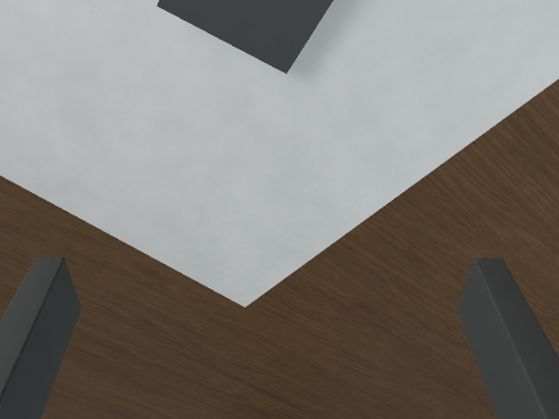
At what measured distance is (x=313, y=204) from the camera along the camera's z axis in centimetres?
55.3

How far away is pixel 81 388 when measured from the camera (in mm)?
2162

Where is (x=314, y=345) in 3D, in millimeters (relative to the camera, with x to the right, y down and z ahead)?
(131, 508, 1941)

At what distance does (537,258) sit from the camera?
1.620 metres

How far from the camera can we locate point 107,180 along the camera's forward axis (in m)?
0.531

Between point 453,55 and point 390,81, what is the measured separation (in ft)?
0.183

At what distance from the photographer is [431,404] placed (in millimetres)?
2228

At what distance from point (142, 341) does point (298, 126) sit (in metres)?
1.641

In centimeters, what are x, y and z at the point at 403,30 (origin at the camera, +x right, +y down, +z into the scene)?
(10.2, -14.9, 42.5)

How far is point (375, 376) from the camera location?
6.828 ft

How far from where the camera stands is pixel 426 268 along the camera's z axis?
165.3 cm

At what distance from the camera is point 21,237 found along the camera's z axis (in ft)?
5.138

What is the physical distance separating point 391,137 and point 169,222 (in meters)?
0.256

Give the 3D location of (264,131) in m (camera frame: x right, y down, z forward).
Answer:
(-0.014, -0.075, 0.491)

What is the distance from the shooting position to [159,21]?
0.419 meters
